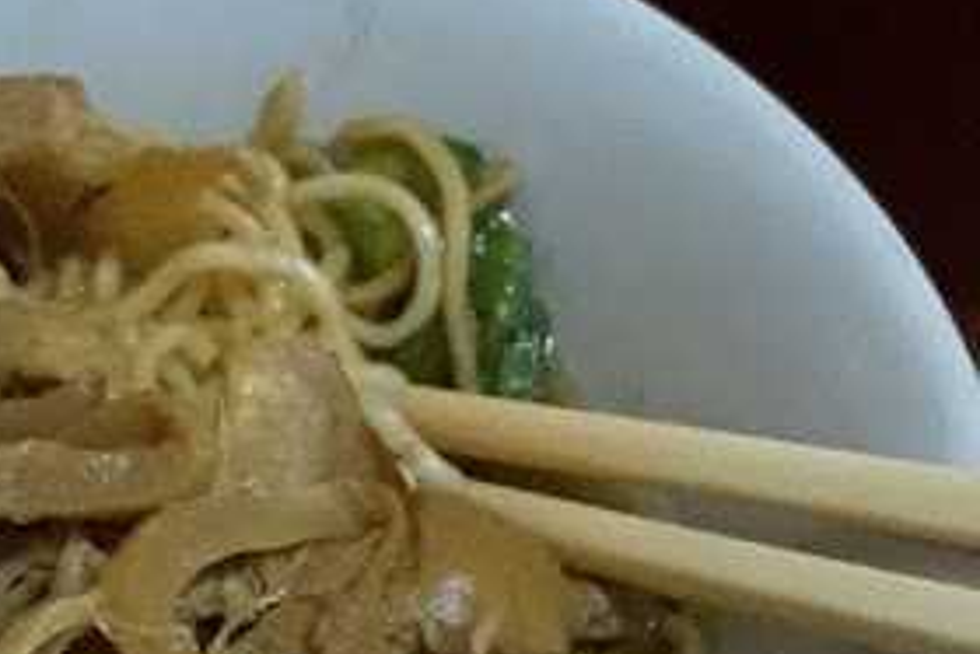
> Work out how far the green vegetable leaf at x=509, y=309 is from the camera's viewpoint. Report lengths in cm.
That's 46.9 cm.
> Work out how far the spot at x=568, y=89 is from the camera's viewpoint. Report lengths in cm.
That's 46.7 cm.
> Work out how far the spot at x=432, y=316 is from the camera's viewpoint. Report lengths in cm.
That's 47.1 cm.
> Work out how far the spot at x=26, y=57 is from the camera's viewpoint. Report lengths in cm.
That's 49.0 cm.
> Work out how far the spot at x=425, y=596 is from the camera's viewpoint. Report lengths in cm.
That's 43.6 cm.
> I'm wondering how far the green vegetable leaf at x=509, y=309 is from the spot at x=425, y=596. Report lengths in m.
roughly 0.050 m
